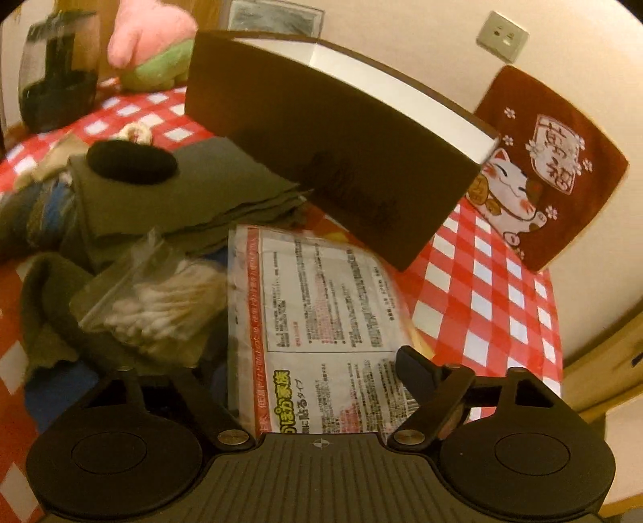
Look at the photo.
1. Estimate depth: the printed packet at pixel [321, 314]. Tell me briefly.
16.2 cm, roughly.
2. The surface at [270, 307] is how far from the camera? Tell me briefly.
Roughly 15.3 cm.
3. Is it the case that the surface at [560, 281] lies farther from the camera than the surface at [407, 285]? Reply YES or NO.
YES
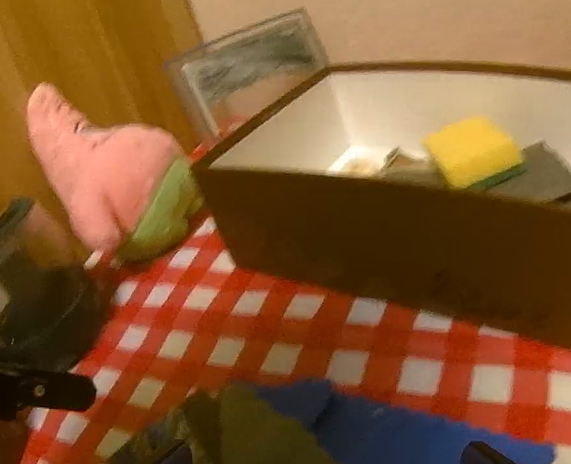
4. Estimate depth: the surface at [557, 188]. Tell me briefly.
35.3 cm, roughly.
5. The surface at [295, 153] is how far from the camera? Tell me briefly.
Roughly 53.6 cm.
6. Is it the case that the surface at [319, 213] lies farther from the camera than the surface at [342, 441]? Reply YES or NO.
YES
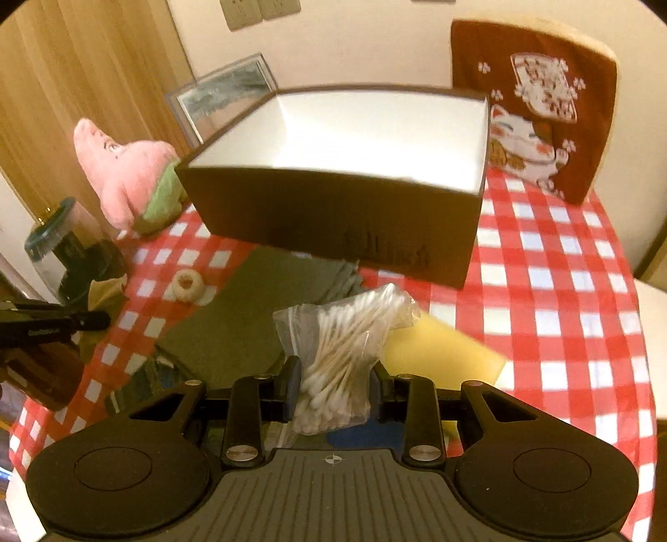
7. Estimate depth: the pink plush toy at pixel [129, 175]. Tell me briefly.
36.9 cm, roughly.
8. The yellow sponge at pixel [438, 350] is how far from the camera? Tell me briefly.
Roughly 22.6 cm.
9. Is it the case that the red cat-print chair cover at pixel [537, 99] lies farther from the camera than the surface at [96, 362]? Reply YES or NO.
NO
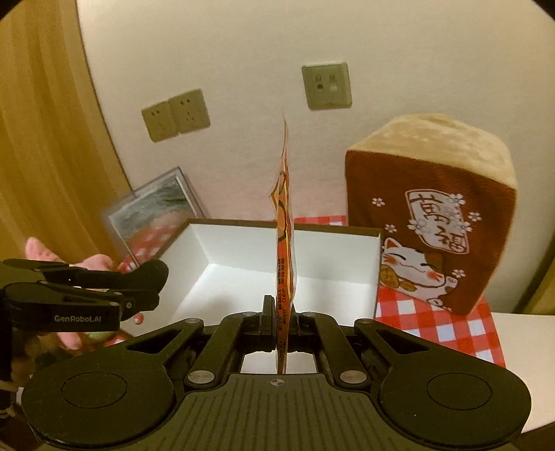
10. Estimate depth: the surface at [345, 261]. Tell me briefly.
39.2 cm, roughly.
11. The box at pixel [242, 278] is how far from the camera? Tell me briefly.
Roughly 48.3 cm.
12. Is it the case that the surface at [60, 280] lies farther from the camera than the surface at [389, 218]? Reply YES or NO.
NO
